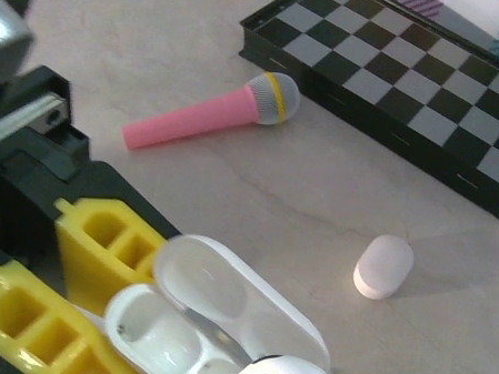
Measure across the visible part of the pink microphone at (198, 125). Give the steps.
Physical size ≈ 16.7 cm
Opposite edges: (139, 148), (297, 88)
Apparent size = √((297 - 139)² + (148 - 88)²) = 169 px
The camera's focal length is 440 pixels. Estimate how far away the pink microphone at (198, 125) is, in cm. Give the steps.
Distance from the camera = focal length · physical size / apparent size = 440 · 16.7 / 169 = 43.5 cm
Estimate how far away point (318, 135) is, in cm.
46.7
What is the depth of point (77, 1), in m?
0.523
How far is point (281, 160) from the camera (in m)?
0.443
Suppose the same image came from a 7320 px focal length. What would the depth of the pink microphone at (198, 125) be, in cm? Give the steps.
Distance from the camera = focal length · physical size / apparent size = 7320 · 16.7 / 169 = 723.3 cm
